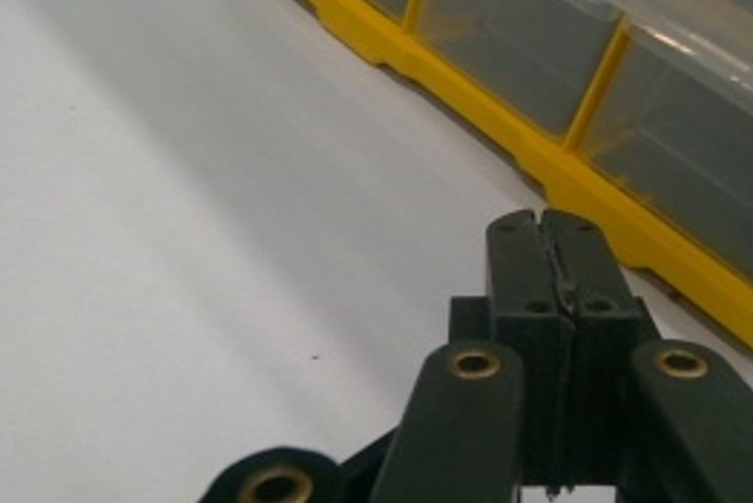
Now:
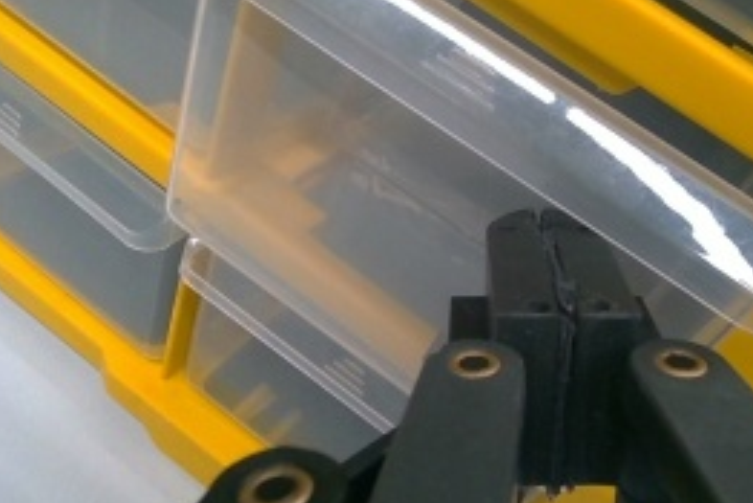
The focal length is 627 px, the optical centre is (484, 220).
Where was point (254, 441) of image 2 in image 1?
[629, 197]
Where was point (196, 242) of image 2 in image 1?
[635, 15]
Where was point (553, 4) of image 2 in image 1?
out of view
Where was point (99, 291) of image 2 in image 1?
[526, 90]
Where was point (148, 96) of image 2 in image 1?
out of view
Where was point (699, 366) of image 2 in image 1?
on the gripper
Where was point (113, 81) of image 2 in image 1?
out of view
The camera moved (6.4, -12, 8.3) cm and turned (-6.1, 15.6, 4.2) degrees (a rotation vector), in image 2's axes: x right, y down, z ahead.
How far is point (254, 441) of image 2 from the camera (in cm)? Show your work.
Match in image 1: (629, 197)
Lens distortion: small
With the camera's turn undone = (629, 197) rotated by (6.1, -15.6, -4.2) degrees = (452, 126)
Parallax in y = 126 − 441 = -315 px
Pixels from centre = 126 − 220 = -94 px
Depth = (focal length × move down − pixels from centre × move ahead) ÷ parallax = (627 × (-12) − (-94) × 8.3) ÷ (-315) = (-7524 − (-780.2)) ÷ (-315) = -6743.8 ÷ (-315) = 21.4 cm
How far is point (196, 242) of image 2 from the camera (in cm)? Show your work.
Match in image 1: (635, 15)
Lens distortion: small
With the camera's turn undone = (635, 15) rotated by (6.1, -15.6, -4.2) degrees = (446, -60)
Parallax in y = -60 − 242 = -302 px
Pixels from centre = -60 − 220 = -280 px
Depth = (focal length × move down − pixels from centre × move ahead) ÷ parallax = (627 × (-12) − (-280) × 8.3) ÷ (-302) = (-7524 − (-2324)) ÷ (-302) = -5200 ÷ (-302) = 17.2 cm
